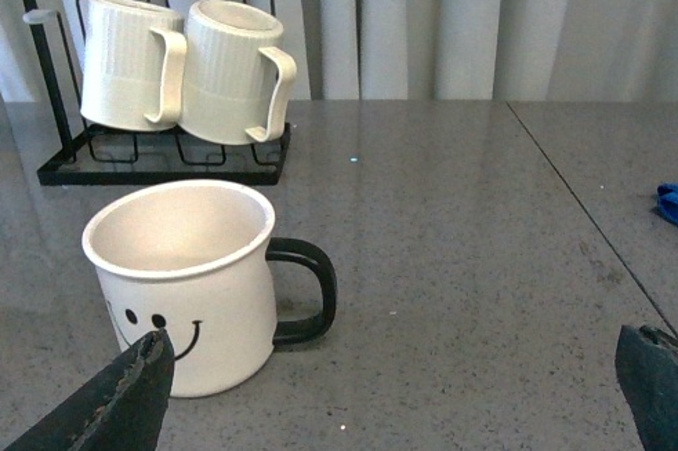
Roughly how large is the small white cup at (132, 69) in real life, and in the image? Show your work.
Actual span ≈ 10.0 cm
Endpoints: (128, 128), (138, 2)
Apparent span = √((138 - 128)² + (128 - 2)²) = 126 px
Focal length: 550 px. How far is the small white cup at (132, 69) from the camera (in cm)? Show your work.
Depth = focal length × actual span / apparent span = 550 × 10.0 / 126 = 43.7 cm
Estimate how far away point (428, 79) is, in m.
0.746
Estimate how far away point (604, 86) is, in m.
0.739
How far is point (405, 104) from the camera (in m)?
0.702
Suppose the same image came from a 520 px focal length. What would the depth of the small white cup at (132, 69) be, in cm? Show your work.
Depth = focal length × actual span / apparent span = 520 × 10.0 / 126 = 41.3 cm
